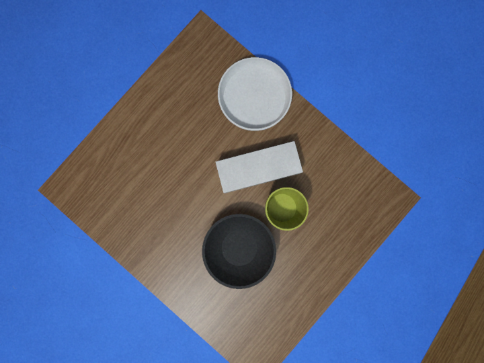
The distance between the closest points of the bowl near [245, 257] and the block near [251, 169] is 1 inch.
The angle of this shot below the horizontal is 87°.
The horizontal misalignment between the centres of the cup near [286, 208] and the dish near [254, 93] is 5 inches.
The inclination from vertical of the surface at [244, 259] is 90°.
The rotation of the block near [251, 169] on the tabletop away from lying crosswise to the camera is 15°.
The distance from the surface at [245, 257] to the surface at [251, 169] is 4 inches.
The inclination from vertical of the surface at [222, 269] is 37°.
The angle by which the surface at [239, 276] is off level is 55°.
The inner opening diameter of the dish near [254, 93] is 3 inches.
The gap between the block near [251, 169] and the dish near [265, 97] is 1 inch.
